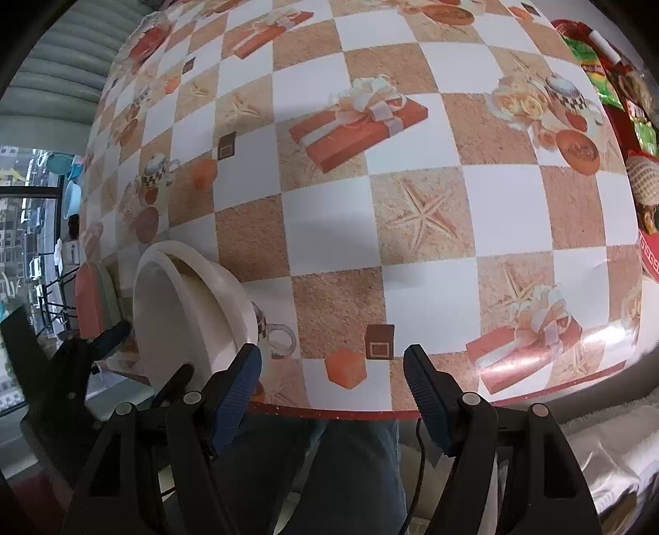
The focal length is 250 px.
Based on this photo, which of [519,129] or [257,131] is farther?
[257,131]

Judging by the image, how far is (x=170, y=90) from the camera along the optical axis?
0.199m

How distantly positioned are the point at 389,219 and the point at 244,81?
0.188 meters

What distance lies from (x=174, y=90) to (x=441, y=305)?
0.358 meters

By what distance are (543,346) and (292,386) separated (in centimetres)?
20.1

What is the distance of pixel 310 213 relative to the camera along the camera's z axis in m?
0.172

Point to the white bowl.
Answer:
(185, 313)

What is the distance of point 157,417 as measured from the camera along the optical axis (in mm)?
64

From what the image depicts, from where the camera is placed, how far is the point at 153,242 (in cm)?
22.3

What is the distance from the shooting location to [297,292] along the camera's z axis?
183mm

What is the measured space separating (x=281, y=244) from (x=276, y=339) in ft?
0.238

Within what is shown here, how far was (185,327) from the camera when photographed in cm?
18.8

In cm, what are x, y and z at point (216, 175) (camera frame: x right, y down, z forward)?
(-9.8, -9.2, 19.1)

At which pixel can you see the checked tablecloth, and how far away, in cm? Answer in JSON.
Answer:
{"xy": [371, 185], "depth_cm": 15.9}

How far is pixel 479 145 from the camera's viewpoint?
0.437ft

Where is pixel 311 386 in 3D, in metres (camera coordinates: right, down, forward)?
(-0.014, 0.082, 0.190)

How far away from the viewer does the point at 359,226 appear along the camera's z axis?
0.164m
